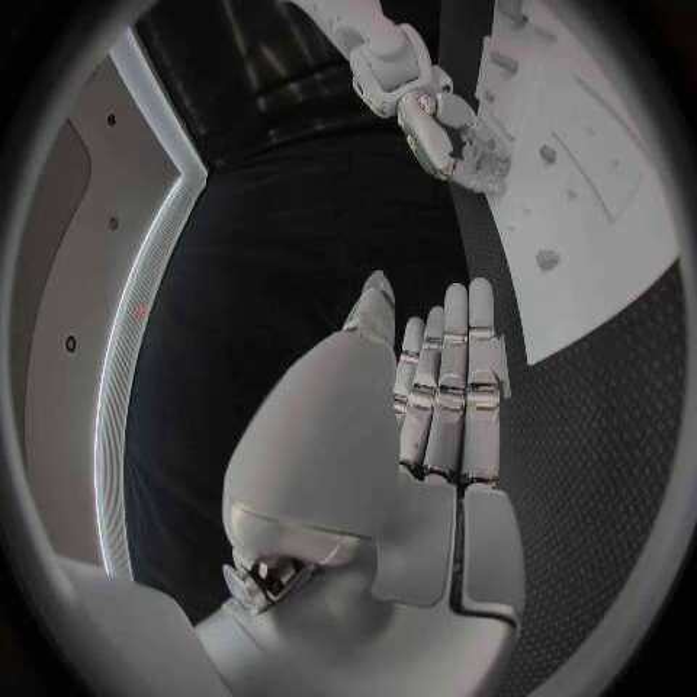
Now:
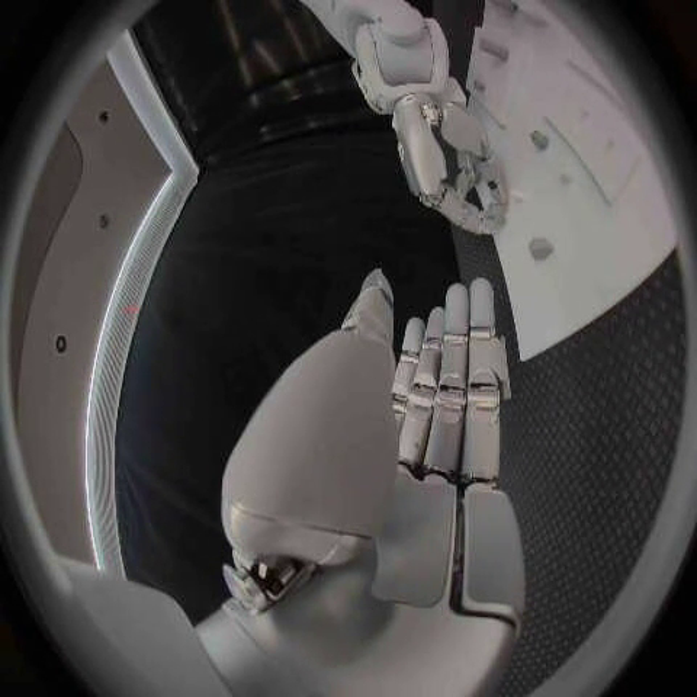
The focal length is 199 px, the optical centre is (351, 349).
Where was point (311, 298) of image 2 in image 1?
[321, 300]
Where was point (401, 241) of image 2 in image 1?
[409, 244]
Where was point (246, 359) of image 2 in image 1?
[256, 360]
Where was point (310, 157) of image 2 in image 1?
[317, 160]
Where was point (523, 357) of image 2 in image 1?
[530, 362]
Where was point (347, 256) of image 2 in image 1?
[356, 259]
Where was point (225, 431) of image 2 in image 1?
[235, 431]
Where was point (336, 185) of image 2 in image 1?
[344, 188]
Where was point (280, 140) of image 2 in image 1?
[288, 142]
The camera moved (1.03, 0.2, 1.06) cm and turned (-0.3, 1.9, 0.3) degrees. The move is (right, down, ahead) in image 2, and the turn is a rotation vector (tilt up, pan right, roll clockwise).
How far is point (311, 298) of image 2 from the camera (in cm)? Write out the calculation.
Match in image 1: (321, 300)
Lens distortion: too large to triangulate
Depth: about 75.6 cm
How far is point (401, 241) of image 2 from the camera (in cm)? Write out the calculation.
Match in image 1: (409, 244)
Lens distortion: too large to triangulate
Depth: about 79.6 cm
